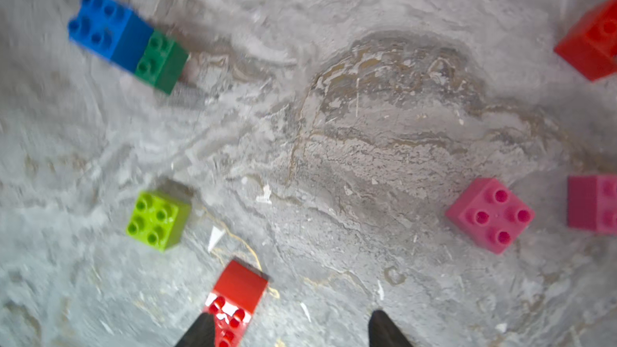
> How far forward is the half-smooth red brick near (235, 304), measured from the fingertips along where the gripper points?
Roughly 6 centimeters ahead of the tips.
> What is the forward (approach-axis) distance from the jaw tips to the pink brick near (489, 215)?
7 centimeters forward.
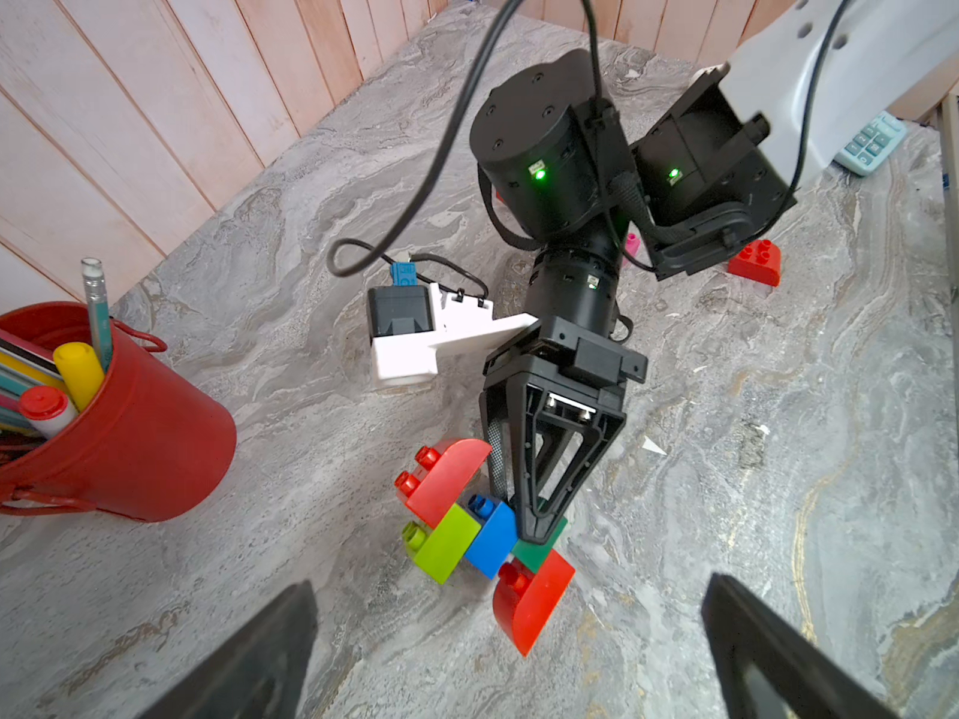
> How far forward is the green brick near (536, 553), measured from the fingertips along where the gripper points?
Roughly 9 centimeters ahead of the tips.
